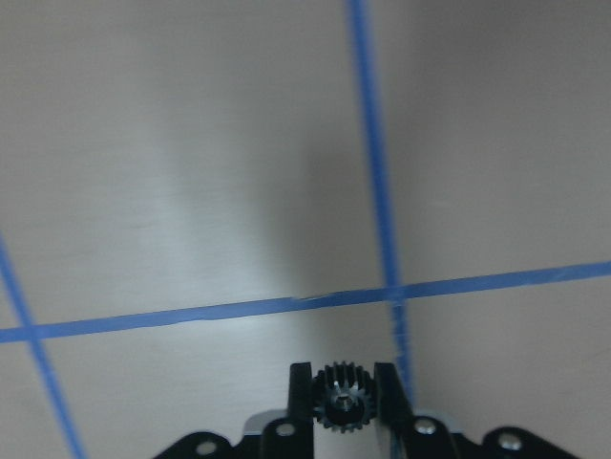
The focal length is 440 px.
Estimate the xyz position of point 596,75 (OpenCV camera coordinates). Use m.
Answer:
(0.161, -0.086, 0.247)

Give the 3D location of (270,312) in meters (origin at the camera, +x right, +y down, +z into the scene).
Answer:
(-0.026, 0.056, 0.296)

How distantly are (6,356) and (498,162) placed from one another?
35.2 centimetres

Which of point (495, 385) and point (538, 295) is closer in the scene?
point (538, 295)

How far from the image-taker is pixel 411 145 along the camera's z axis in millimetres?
261

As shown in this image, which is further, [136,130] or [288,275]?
[288,275]

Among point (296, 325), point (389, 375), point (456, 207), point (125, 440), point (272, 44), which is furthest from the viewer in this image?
point (125, 440)

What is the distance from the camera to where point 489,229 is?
0.277m

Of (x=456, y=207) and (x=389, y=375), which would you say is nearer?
(x=389, y=375)

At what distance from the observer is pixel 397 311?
0.296 metres

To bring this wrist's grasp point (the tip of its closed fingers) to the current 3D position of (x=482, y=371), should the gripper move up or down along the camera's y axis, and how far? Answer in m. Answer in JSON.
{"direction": "down", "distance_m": 0.042}

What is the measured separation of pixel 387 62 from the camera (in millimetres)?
246

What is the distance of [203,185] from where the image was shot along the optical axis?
268 millimetres

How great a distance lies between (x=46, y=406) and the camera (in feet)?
1.052

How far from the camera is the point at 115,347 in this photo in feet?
1.000

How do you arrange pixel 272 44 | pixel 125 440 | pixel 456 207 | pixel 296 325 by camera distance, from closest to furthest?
pixel 272 44 < pixel 456 207 < pixel 296 325 < pixel 125 440

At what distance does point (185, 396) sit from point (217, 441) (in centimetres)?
23.2

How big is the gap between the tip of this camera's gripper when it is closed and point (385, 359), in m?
0.157

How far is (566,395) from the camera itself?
31.9 cm

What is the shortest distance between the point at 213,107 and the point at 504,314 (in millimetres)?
230

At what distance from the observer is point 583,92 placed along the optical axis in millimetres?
250

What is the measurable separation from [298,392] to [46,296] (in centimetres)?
23.2

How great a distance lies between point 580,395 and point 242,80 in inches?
12.54

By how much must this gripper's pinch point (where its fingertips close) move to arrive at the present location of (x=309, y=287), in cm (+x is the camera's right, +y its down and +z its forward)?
(-1.2, -2.0, 13.0)

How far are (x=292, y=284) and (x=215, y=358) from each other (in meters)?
0.079

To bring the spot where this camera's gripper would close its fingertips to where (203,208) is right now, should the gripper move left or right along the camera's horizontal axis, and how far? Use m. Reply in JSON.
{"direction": "left", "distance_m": 0.077}

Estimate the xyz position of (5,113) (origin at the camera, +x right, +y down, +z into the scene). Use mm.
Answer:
(-176, -67, 254)
